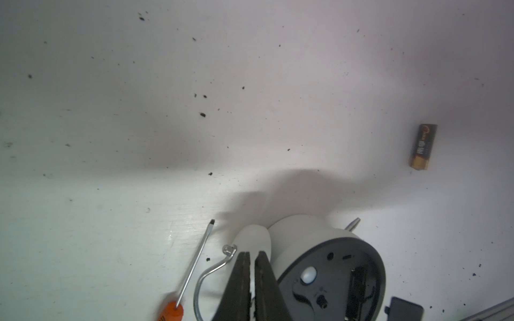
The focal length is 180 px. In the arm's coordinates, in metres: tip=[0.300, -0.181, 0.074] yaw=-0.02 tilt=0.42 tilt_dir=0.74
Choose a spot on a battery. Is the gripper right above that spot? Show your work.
Battery: at (423, 148)
Spot straight below the gripper: (230, 206)
Error right in the picture ≈ 0.219 m
Error up in the picture ≈ 0.039 m
Picture right, in the arm's axes = (cos(yaw), sin(yaw)) = (cos(-0.02), sin(-0.02)) = (1.000, -0.020)
Picture up, in the arm's axes = (-sin(yaw), cos(yaw)) = (0.020, 1.000)
Move = error right * picture right + error up * picture up = 0.219 * (1.000, -0.020) + 0.039 * (0.020, 1.000) = (0.220, 0.035) m
Goal = tip + move = (0.300, -0.181) + (0.220, 0.035) = (0.520, -0.146) m
Distance to move = sqrt(0.220^2 + 0.035^2) = 0.223 m
Lined up (within 0.02 m)? 0.223 >= 0.02, so no
